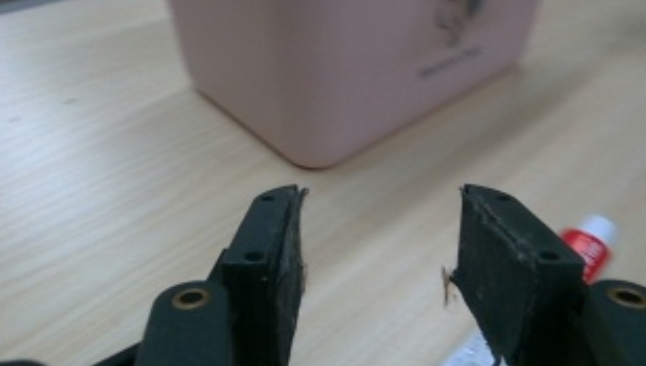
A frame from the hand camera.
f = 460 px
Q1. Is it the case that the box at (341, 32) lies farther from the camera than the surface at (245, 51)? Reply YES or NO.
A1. NO

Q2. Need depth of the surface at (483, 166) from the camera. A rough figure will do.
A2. 248 millimeters

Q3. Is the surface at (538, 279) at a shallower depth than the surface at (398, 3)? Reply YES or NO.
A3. YES

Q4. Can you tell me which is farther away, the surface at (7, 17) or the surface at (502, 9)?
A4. the surface at (7, 17)

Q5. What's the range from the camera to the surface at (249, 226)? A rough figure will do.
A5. 85 millimeters

